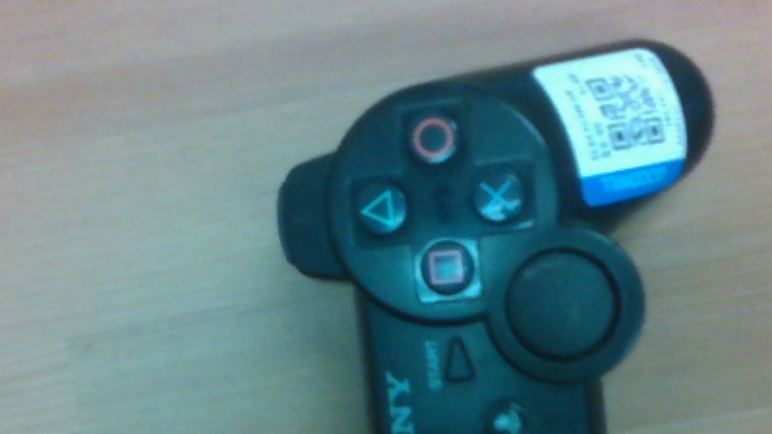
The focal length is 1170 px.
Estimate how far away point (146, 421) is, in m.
0.273
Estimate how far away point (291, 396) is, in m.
0.273
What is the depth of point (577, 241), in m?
0.224
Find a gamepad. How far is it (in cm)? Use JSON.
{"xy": [509, 427], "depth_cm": 23.2}
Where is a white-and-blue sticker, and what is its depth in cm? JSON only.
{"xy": [625, 124], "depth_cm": 23.7}
